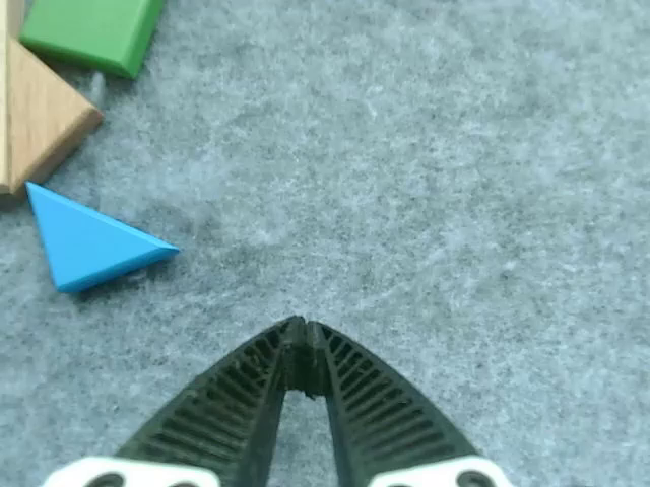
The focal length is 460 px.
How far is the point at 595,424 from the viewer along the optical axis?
134mm

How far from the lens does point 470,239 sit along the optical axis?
141 millimetres

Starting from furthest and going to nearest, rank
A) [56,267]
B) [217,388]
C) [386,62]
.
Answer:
[386,62] → [56,267] → [217,388]

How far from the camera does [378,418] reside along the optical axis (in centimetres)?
8.9

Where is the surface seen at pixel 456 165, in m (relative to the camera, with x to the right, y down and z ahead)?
(0.038, -0.025, 0.144)

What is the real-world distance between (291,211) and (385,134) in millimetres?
39

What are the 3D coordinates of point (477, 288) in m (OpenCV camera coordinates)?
(0.043, 0.013, 0.139)

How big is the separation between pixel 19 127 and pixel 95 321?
60 mm

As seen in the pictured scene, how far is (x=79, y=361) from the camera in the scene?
132 millimetres

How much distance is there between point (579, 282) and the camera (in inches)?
5.52

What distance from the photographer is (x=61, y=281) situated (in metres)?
0.13

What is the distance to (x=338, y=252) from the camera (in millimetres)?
139

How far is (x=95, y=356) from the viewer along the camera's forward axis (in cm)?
13.2

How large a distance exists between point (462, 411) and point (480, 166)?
7.4 centimetres

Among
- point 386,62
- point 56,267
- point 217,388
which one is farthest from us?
point 386,62

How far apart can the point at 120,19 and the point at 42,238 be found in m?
0.07

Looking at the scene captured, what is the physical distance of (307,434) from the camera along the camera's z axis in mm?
131

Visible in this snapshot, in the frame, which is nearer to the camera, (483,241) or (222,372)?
(222,372)

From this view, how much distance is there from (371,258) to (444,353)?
36 millimetres

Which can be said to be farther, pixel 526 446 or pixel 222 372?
pixel 526 446

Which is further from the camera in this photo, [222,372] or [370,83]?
[370,83]

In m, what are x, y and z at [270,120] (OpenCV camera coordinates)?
(-0.021, -0.039, 0.144)
